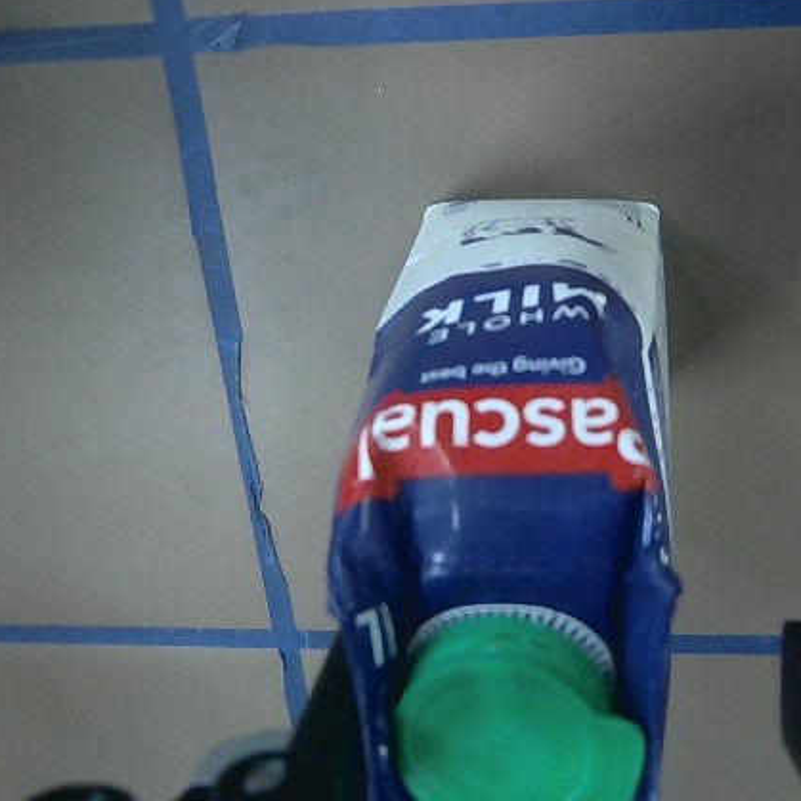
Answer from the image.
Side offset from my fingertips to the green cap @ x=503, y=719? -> 13 millimeters to the left
